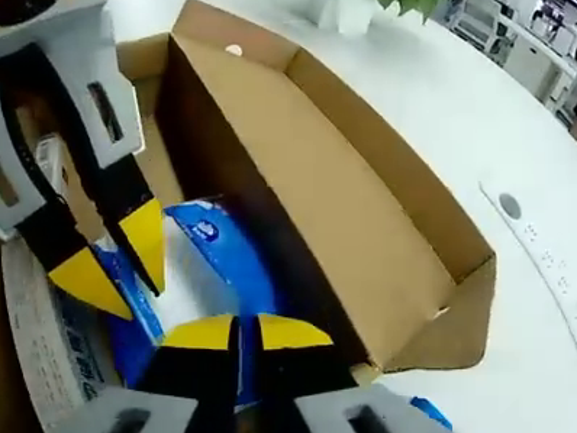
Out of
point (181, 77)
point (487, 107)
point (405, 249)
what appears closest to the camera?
point (405, 249)

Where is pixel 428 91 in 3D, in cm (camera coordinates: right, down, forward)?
(23.4, -19.2, 42.9)

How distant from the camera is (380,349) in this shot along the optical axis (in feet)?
0.361

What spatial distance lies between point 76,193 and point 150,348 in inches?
6.54

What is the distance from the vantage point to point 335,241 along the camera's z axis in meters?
0.145

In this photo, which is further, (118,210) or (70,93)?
(118,210)

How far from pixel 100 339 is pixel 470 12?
137.00 inches

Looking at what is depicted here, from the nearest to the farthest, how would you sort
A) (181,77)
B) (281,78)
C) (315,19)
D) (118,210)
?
(118,210) < (181,77) < (281,78) < (315,19)

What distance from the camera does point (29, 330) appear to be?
0.320 feet

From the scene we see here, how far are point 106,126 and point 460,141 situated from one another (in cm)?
41.0

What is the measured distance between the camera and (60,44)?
0.239 ft

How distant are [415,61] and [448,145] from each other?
0.258 metres

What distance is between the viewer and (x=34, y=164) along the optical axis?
0.090 metres

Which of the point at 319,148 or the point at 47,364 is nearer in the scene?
the point at 47,364

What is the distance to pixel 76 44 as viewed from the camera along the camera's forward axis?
0.078 metres

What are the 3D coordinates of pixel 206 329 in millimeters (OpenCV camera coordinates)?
(-27, 40, 99)

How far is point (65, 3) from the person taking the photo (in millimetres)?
49

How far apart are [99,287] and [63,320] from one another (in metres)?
0.035

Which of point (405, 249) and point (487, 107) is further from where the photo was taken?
point (487, 107)

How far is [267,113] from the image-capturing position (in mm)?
210

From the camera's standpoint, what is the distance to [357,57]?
1.486 ft

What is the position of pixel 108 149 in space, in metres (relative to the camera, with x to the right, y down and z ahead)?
(-0.070, -0.025, 0.102)

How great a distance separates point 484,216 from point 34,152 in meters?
0.452
